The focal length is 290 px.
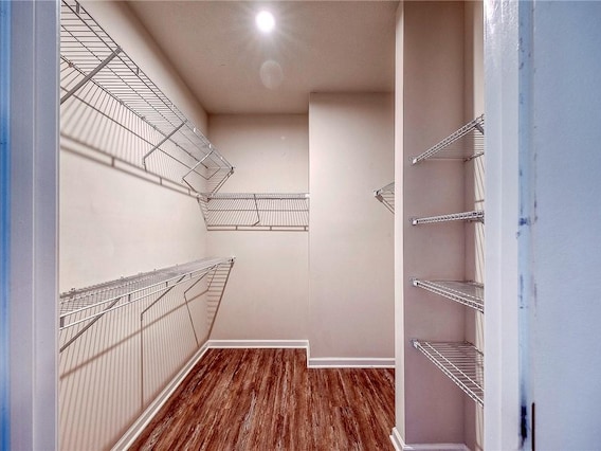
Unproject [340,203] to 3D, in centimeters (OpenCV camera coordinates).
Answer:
(33, -18, 242)

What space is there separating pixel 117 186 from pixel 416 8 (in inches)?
66.8

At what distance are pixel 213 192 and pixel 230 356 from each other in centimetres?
154

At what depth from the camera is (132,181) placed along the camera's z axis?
5.07ft

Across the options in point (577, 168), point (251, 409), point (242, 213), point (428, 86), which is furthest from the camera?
point (242, 213)

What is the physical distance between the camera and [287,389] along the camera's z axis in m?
2.06

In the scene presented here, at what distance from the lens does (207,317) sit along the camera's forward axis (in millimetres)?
2785

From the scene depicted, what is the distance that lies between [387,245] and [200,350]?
74.4 inches

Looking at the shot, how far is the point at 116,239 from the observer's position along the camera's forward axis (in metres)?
1.39

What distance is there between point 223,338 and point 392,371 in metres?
1.55

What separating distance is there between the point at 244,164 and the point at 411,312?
2.07 meters

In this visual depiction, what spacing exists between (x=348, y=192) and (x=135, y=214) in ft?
5.13

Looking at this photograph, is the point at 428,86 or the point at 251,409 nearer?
the point at 428,86

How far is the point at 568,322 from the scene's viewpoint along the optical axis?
0.36 m

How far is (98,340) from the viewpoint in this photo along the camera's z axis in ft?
4.17

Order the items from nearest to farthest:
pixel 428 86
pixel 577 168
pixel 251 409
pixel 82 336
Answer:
1. pixel 577 168
2. pixel 82 336
3. pixel 428 86
4. pixel 251 409

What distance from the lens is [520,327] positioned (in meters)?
0.38

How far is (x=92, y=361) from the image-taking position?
1231 millimetres

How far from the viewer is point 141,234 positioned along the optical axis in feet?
5.29

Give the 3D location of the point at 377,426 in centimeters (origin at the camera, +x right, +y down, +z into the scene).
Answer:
(44, 115, 167)

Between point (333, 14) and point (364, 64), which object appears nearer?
point (333, 14)

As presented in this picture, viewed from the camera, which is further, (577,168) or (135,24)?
(135,24)

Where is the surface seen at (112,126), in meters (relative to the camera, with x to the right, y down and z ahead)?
(-0.90, -0.47, 1.38)
